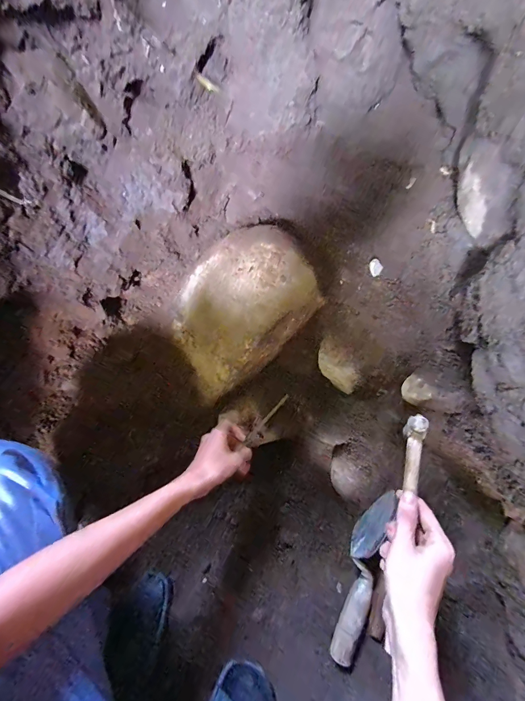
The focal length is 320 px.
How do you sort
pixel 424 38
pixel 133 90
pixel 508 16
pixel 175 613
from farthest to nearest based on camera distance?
pixel 175 613 → pixel 133 90 → pixel 424 38 → pixel 508 16

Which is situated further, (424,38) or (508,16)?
(424,38)

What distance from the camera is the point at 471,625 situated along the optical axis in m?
0.479

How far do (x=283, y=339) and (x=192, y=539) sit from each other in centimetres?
42.4

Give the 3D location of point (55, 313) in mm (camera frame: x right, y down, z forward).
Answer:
(-357, -64, 557)

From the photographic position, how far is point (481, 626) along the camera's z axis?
1.539ft

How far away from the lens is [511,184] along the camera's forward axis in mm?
352

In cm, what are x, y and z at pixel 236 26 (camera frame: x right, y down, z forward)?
(-3.6, -44.1, 44.1)

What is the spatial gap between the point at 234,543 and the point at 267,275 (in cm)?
51.4

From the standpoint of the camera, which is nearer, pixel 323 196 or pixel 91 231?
pixel 91 231

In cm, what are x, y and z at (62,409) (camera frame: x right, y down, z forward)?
(-36.6, 10.8, 59.3)

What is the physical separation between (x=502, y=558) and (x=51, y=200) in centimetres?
80.8

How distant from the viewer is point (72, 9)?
38.2 centimetres

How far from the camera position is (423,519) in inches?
14.99

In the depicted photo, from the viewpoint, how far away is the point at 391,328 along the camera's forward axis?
55.8 centimetres

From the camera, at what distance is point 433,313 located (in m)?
0.527

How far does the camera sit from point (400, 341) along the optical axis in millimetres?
549

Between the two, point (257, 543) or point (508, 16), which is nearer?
point (508, 16)

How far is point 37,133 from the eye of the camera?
42.0 cm

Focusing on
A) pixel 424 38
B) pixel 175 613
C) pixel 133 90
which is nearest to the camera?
pixel 424 38

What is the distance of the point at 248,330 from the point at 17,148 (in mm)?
386

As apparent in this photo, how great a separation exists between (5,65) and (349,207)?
506 millimetres
